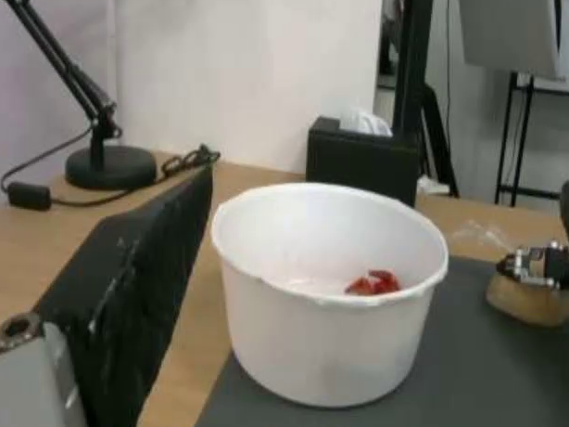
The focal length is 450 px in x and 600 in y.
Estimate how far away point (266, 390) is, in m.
0.412
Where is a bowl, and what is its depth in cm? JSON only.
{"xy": [327, 348], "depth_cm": 37.1}
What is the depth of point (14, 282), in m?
0.510
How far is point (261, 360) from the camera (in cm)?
40.0
